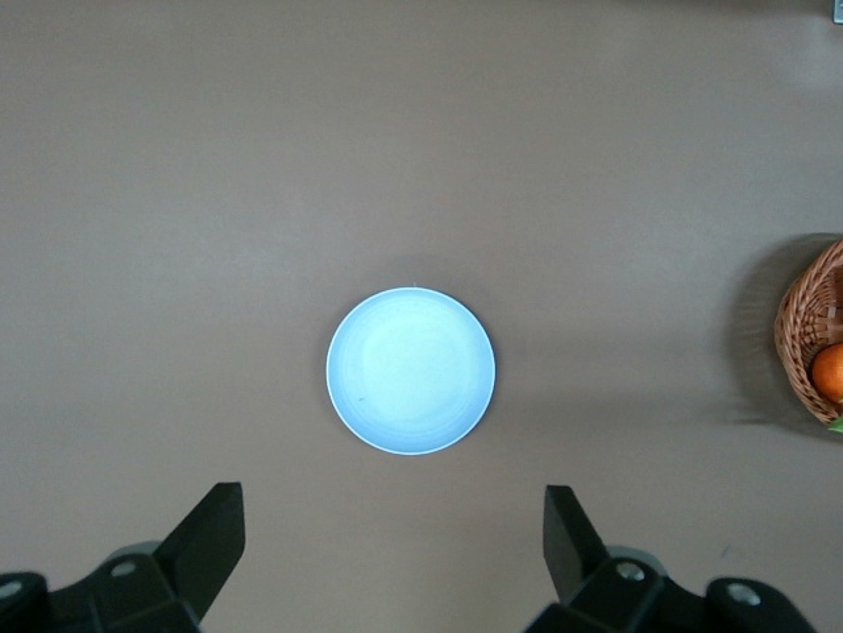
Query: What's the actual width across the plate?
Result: Best guess: 198 millimetres.
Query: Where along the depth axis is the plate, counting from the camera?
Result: Around 619 millimetres.
